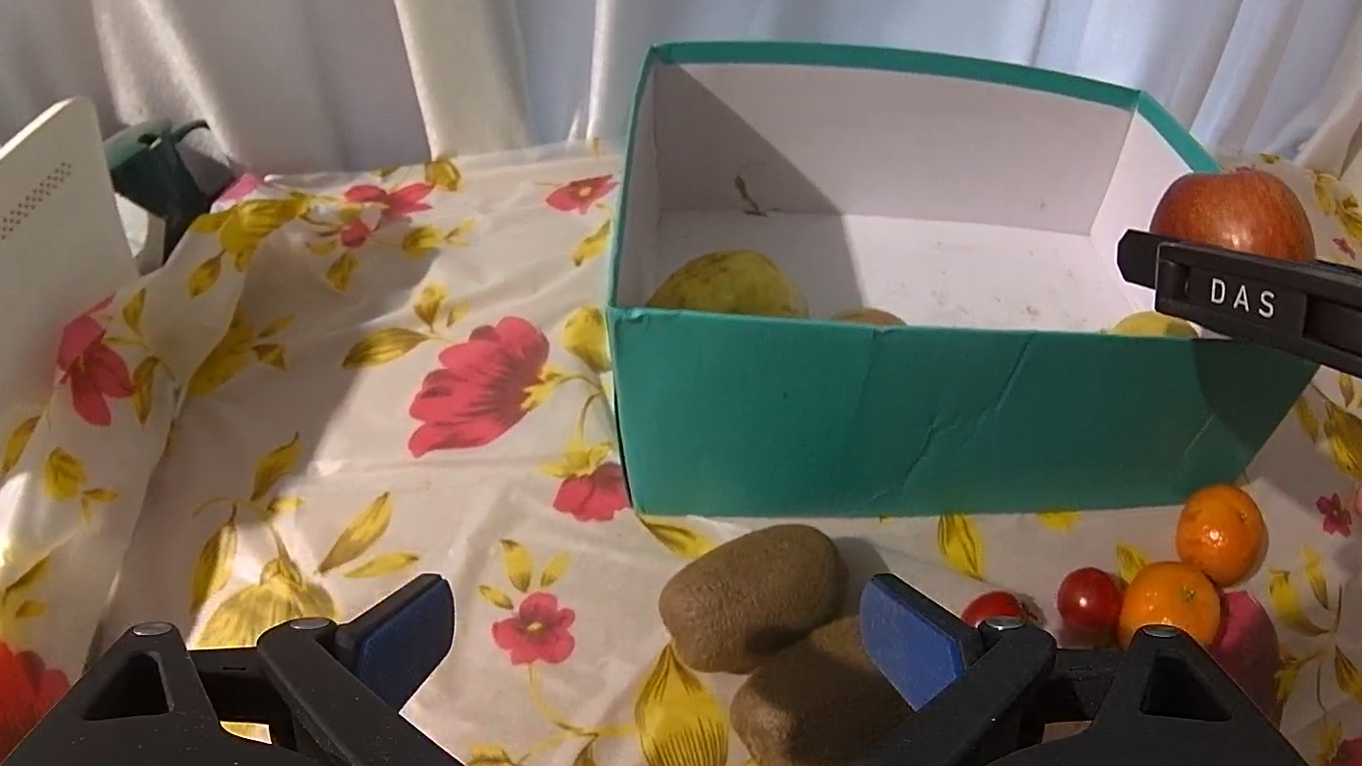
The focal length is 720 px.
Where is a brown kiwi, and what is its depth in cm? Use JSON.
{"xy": [750, 596], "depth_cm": 22.8}
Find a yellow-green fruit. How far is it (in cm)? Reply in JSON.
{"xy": [746, 283], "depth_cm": 29.0}
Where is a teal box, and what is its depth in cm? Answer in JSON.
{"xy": [959, 197], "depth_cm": 39.2}
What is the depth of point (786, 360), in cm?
21.2
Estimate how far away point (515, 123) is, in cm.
44.1
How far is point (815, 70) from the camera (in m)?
0.341
